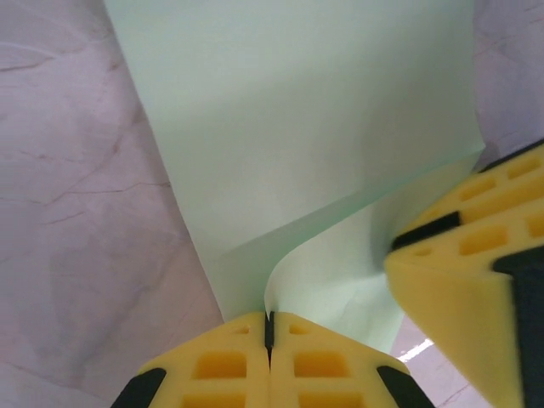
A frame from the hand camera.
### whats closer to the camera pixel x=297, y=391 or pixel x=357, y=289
pixel x=297, y=391

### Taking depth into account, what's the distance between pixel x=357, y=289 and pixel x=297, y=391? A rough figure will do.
46 mm

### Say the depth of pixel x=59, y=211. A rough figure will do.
76 mm

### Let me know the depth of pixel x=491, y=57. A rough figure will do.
106 mm

